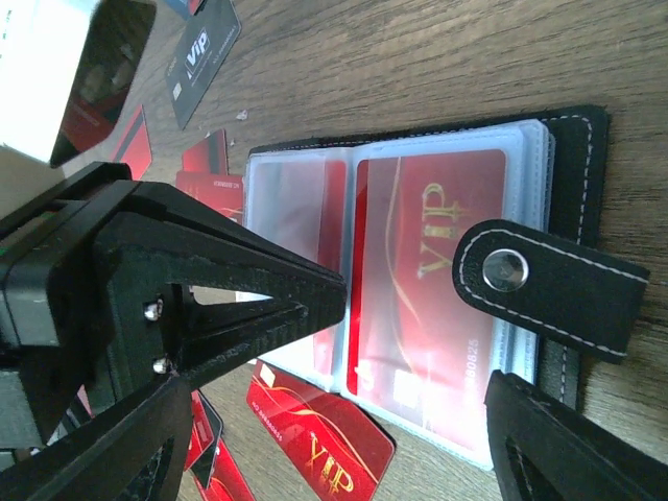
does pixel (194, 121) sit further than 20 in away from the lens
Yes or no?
no

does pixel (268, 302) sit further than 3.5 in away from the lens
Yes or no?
yes

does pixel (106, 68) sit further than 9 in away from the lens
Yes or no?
no

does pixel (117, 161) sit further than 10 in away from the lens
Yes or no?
yes

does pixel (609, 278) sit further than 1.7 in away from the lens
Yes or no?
yes

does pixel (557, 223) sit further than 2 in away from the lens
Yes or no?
yes

